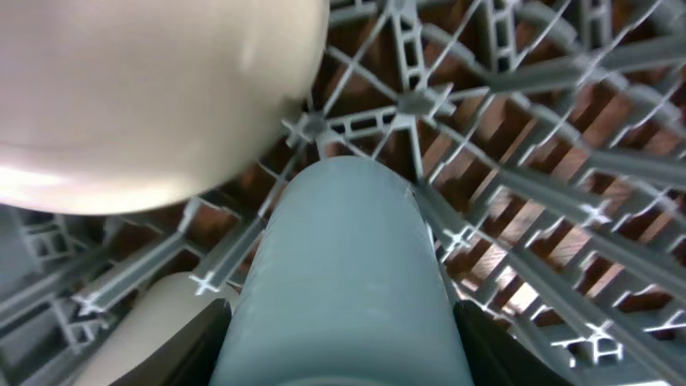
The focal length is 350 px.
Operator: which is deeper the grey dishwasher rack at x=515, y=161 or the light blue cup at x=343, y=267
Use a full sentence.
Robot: Of the pair the grey dishwasher rack at x=515, y=161 and the light blue cup at x=343, y=267, the one farther out is the grey dishwasher rack.
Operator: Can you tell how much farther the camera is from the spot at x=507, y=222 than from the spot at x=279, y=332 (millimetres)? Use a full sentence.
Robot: The difference in camera distance, the spot at x=507, y=222 minus the spot at x=279, y=332, is 151 mm.
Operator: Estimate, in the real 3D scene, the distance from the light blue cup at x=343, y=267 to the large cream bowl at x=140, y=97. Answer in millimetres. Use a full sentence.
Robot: The estimated distance from the large cream bowl at x=140, y=97 to the light blue cup at x=343, y=267 is 118 mm.
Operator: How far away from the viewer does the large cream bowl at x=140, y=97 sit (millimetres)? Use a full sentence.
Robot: The large cream bowl at x=140, y=97 is at a depth of 143 mm.
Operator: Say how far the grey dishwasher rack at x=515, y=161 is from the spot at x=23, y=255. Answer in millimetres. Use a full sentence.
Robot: The grey dishwasher rack at x=515, y=161 and the spot at x=23, y=255 are 304 mm apart.
